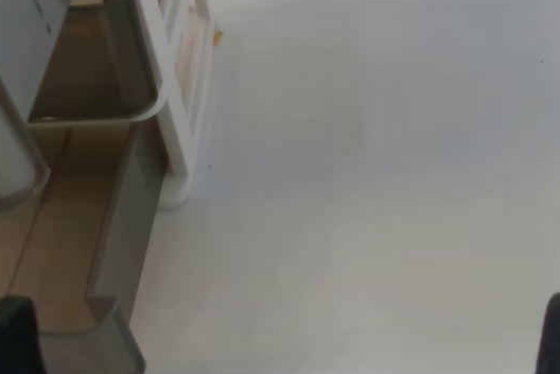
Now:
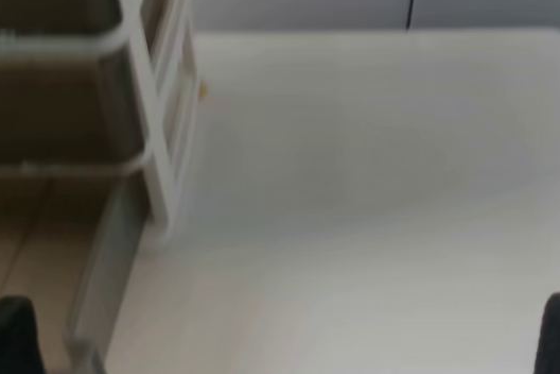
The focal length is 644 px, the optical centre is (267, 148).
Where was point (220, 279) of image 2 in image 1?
[245, 232]
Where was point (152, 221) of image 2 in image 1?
[171, 176]
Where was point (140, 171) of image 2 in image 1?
[155, 122]
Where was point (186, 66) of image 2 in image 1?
[198, 10]
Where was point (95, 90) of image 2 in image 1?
[101, 34]
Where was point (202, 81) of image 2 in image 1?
[216, 25]
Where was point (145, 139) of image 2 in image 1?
[158, 88]
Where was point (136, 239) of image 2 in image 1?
[155, 194]
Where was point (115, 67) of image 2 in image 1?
[120, 7]
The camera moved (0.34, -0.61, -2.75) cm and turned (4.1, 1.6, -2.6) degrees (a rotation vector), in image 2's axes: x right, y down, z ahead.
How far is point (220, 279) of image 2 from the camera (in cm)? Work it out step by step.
In image 1: (245, 232)
Lens distortion: small
Corrected for the turn = (245, 232) rotated by (-4.1, -1.6, 2.6) degrees = (222, 278)
Disparity in x = 222 - 220 = 2 px, too small to triangulate
Depth ≈ 45.2 cm
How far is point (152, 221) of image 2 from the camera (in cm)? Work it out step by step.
In image 1: (171, 176)
Lens distortion: small
Corrected for the turn = (171, 176) rotated by (-4.1, -1.6, 2.6) degrees = (150, 218)
Disparity in y = 218 - 221 = -3 px, too small to triangulate
Depth ≈ 47.4 cm
